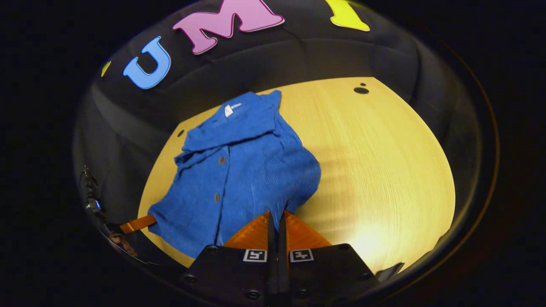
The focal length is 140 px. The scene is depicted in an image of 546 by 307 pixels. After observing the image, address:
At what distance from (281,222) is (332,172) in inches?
6.36

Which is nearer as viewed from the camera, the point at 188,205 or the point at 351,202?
the point at 351,202

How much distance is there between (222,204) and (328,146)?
260 mm

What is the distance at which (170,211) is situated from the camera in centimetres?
26.9

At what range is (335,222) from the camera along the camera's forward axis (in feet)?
0.582

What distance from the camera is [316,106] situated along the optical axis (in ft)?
1.226

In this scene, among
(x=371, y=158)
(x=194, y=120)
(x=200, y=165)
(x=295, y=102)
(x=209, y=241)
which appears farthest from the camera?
(x=194, y=120)

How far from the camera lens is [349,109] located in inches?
12.73

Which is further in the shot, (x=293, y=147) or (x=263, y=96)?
(x=263, y=96)

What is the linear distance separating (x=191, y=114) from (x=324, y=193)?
31.02 inches

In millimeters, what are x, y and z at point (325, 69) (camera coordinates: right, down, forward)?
(212, -388, 424)

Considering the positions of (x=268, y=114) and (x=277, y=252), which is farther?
(x=268, y=114)

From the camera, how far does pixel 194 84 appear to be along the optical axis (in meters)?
0.470

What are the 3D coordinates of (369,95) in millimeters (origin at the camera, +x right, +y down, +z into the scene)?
(319, -221, 334)

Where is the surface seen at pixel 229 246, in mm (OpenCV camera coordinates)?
(-31, 74, 71)

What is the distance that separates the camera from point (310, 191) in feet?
0.658

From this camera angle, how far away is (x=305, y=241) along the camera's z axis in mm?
79

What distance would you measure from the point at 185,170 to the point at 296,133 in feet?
1.150

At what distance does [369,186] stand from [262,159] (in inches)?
8.81

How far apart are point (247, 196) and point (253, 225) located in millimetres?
145

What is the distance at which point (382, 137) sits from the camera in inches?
9.31

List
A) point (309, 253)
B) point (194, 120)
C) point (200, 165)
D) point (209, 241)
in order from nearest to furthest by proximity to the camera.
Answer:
point (309, 253) → point (209, 241) → point (200, 165) → point (194, 120)

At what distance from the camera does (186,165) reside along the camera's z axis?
0.360 m
